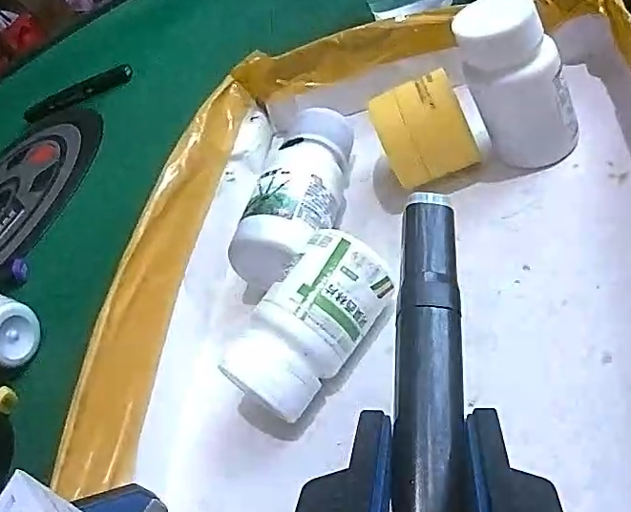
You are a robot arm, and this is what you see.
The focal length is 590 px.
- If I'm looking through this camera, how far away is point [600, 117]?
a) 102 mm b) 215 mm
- b
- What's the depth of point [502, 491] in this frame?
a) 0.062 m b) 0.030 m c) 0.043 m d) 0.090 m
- d
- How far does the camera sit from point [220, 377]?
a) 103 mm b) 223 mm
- b
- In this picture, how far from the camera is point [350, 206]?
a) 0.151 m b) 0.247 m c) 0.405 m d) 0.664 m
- b
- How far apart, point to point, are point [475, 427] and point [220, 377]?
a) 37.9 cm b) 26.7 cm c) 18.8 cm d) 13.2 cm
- d
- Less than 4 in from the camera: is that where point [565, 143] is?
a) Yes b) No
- b
